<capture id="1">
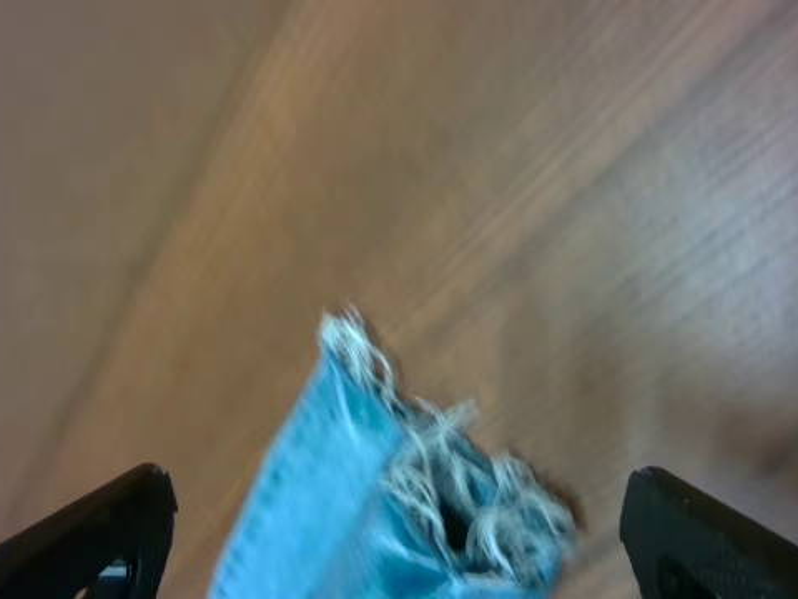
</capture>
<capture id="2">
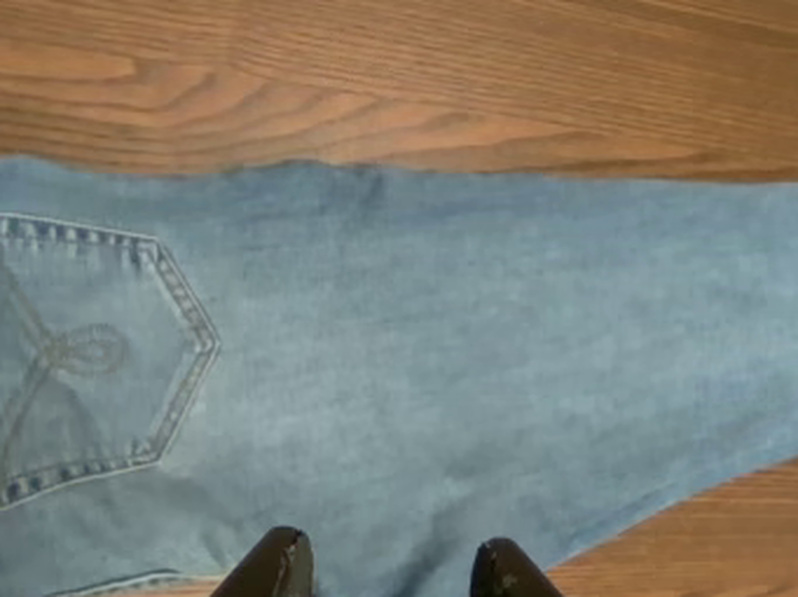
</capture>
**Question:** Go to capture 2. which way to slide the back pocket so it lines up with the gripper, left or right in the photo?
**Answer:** right

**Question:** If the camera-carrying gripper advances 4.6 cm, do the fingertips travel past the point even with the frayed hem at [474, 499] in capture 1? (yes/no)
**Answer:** no

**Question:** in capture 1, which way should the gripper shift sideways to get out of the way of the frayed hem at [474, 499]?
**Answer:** left

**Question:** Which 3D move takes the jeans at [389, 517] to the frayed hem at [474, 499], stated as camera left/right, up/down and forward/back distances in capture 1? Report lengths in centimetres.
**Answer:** right by 3.1, then up by 1.6, then back by 2.4

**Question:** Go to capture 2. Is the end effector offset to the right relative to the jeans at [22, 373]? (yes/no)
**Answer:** yes

